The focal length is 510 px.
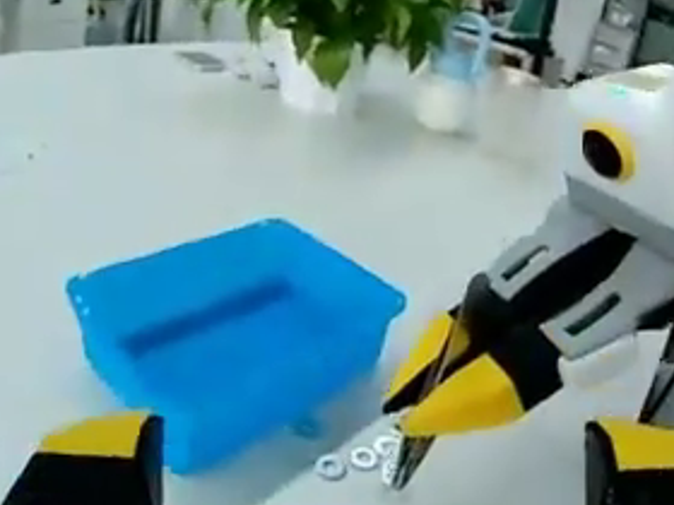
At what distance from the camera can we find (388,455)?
0.269 meters

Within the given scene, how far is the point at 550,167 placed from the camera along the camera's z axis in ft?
2.531

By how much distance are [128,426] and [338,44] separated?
2.156 ft

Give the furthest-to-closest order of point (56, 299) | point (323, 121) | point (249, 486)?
point (323, 121) → point (56, 299) → point (249, 486)

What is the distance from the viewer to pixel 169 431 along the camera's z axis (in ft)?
0.705

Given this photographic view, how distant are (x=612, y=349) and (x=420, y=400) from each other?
8.0 cm

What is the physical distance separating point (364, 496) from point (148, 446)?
177mm

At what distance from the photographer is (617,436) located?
9.1cm

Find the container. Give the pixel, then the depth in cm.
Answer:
(229,412), 22.6 cm

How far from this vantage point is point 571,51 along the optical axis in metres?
5.166

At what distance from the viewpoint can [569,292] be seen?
215 millimetres

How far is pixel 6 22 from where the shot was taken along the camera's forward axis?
2.060 m

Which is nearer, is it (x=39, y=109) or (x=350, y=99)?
(x=39, y=109)

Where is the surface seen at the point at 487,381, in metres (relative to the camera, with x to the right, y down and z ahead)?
(0.056, 0.051, 0.185)

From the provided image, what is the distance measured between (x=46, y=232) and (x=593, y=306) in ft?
1.317

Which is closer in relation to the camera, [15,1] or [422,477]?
[422,477]

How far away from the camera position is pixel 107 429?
0.098 metres

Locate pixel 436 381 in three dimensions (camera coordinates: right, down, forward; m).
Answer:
(0.040, 0.054, 0.204)

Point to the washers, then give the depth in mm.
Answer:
[357,462], 262 mm
